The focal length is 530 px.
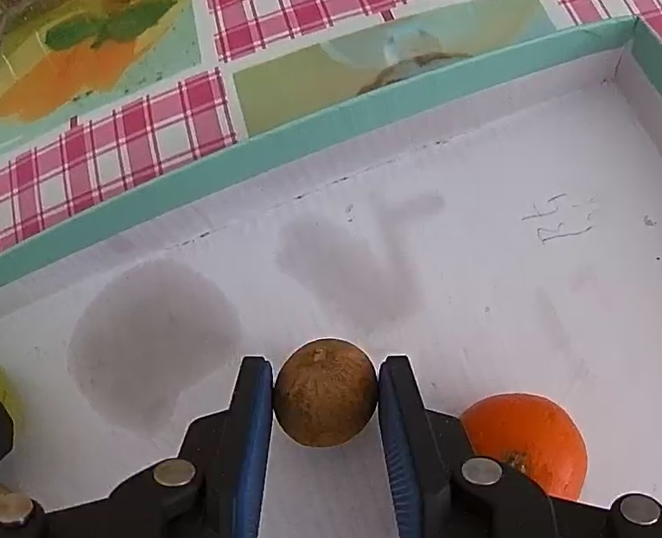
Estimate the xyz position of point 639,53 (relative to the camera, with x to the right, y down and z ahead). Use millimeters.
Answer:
(95, -64, 132)

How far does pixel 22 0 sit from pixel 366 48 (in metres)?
0.204

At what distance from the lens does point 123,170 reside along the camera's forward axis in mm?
174

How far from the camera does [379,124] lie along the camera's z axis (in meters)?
0.143

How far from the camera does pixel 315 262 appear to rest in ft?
0.505

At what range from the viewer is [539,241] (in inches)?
5.65

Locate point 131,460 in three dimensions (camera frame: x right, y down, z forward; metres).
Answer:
(-0.060, 0.059, 0.146)

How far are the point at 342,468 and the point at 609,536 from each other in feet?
0.269

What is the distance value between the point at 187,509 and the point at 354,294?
87mm

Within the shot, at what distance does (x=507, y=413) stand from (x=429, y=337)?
0.036m

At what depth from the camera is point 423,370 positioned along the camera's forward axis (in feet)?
0.459

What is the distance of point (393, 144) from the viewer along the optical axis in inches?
6.01

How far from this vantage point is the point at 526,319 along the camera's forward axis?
0.138m

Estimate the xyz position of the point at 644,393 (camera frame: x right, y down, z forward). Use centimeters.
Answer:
(8.7, 3.6, 12.6)

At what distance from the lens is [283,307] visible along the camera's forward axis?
0.498 feet

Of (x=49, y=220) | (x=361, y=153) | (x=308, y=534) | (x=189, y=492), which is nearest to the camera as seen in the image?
(x=189, y=492)

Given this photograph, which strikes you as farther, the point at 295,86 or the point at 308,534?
the point at 295,86

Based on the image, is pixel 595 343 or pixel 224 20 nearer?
pixel 595 343

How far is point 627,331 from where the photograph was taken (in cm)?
13.2

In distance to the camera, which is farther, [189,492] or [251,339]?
[251,339]

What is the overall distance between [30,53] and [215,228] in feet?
0.474

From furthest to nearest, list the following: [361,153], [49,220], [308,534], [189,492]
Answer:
[49,220] > [361,153] > [308,534] > [189,492]

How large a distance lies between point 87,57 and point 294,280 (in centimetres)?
13.6
